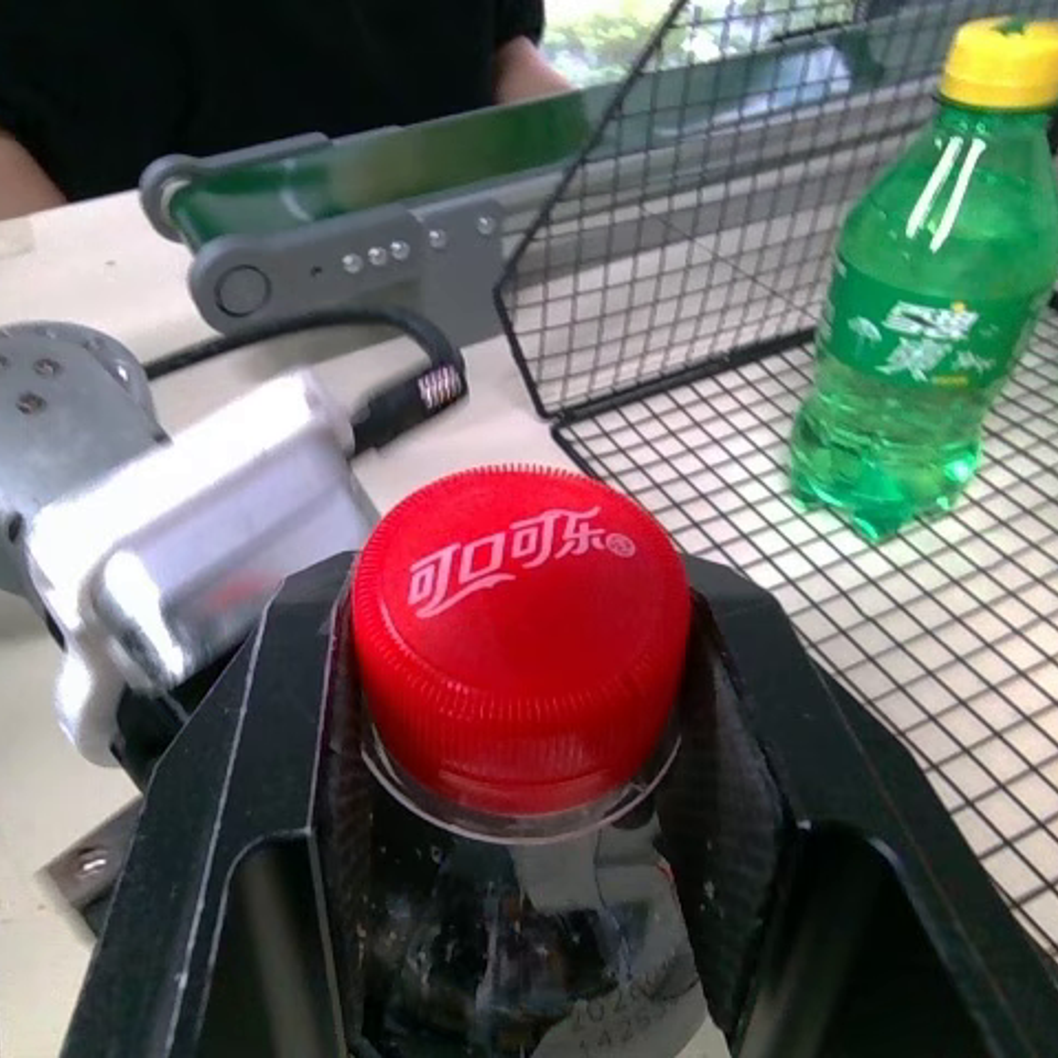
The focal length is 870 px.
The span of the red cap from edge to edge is 2.8 centimetres.
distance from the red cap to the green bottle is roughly 23.2 centimetres
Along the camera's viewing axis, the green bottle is 24.5 centimetres out.
